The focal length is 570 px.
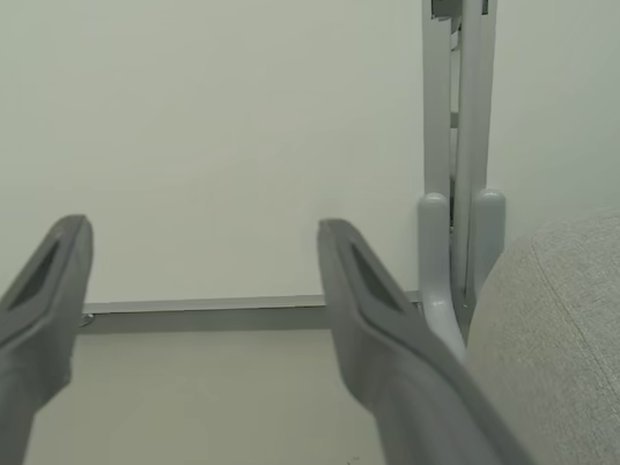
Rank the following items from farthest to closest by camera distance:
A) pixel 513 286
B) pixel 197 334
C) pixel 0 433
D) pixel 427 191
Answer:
pixel 197 334
pixel 427 191
pixel 513 286
pixel 0 433

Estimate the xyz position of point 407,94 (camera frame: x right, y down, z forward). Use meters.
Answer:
(0.120, -0.175, 0.745)

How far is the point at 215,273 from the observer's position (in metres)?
0.878

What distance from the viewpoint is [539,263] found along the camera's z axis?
499mm

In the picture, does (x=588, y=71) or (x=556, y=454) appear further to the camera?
(x=588, y=71)

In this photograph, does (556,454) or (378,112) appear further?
(378,112)

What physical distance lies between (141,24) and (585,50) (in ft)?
1.742

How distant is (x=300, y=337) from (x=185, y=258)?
0.726 ft

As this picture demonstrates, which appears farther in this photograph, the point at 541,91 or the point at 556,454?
the point at 541,91

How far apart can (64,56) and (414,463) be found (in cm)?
76.3

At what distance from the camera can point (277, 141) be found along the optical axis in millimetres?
772

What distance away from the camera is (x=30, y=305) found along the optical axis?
0.082 m

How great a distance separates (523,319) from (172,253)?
531 mm

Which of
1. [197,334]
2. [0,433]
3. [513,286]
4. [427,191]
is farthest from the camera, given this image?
[197,334]

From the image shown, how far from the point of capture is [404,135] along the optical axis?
2.534ft

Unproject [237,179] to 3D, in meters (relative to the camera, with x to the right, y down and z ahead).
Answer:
(-0.102, -0.074, 0.799)

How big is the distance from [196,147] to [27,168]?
0.873ft

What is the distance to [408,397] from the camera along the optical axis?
0.265ft

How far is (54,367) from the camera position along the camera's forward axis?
84 millimetres

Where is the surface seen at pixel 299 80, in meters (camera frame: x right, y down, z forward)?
(-0.014, -0.196, 0.733)

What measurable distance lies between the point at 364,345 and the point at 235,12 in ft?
2.204

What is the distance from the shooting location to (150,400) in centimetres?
82.2

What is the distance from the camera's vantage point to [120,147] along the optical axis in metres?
0.771
